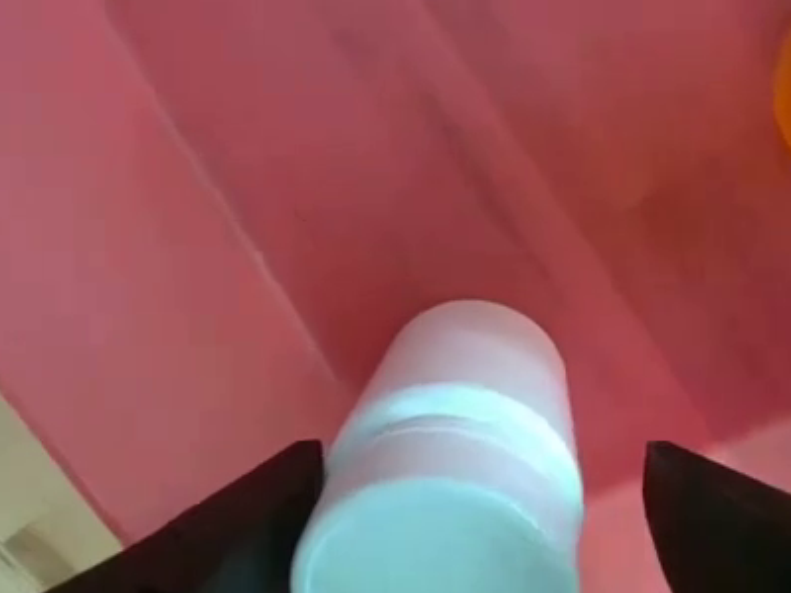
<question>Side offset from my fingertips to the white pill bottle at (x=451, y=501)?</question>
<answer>0.9 centimeters left</answer>
